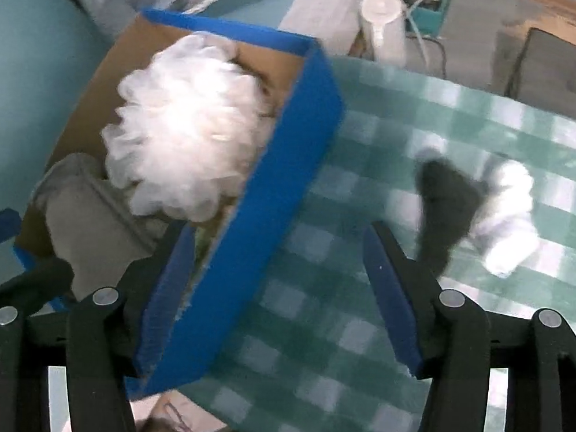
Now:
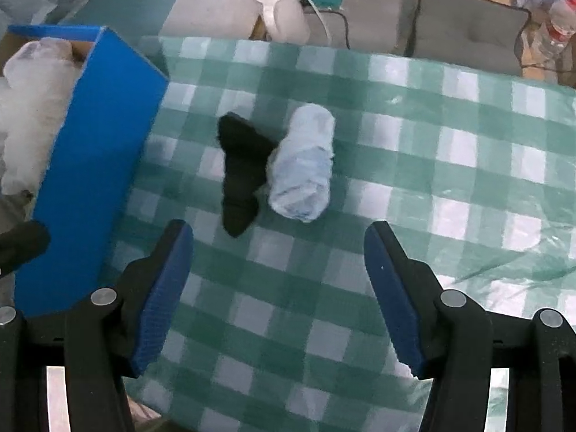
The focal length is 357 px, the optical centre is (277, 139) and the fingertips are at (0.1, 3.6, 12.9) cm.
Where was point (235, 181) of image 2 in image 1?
[437, 233]
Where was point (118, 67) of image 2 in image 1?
[318, 89]
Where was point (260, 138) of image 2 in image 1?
[471, 192]
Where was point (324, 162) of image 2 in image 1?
[534, 223]
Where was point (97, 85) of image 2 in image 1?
[302, 108]
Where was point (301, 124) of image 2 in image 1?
[514, 183]
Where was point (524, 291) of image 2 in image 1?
out of view
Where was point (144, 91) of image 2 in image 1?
[328, 117]
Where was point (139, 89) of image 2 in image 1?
[325, 115]
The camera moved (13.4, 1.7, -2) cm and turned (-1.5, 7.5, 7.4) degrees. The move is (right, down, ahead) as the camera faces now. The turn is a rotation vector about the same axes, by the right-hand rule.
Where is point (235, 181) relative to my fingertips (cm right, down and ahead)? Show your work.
In image 1: (437, 233)
Lens distortion: too large to triangulate
Depth by eye ≈ 28.5 cm
Right of the camera = (x − centre x) × depth / focal length = (235 − 277) × 28.5 / 357 = -3.4 cm
Down from the camera = (y − centre y) × depth / focal length = (181 − 139) × 28.5 / 357 = 3.4 cm
Offset = (right, down, depth) − fingertips = (-3.4, 3.4, 28.5) − (0.1, 3.6, 12.9) = (-3.5, -0.2, 15.6) cm
Is that point where the fingertips would close? no
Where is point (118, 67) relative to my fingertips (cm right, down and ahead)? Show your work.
In image 1: (318, 89)
Lens distortion: too large to triangulate
Depth by eye ≈ 30.2 cm
Right of the camera ≈ -14.7 cm
Down from the camera ≈ -6.6 cm
Offset = (right, down, depth) − fingertips = (-14.7, -6.6, 30.2) − (0.1, 3.6, 12.9) = (-14.8, -10.2, 17.3) cm
Is that point where the fingertips would close? no
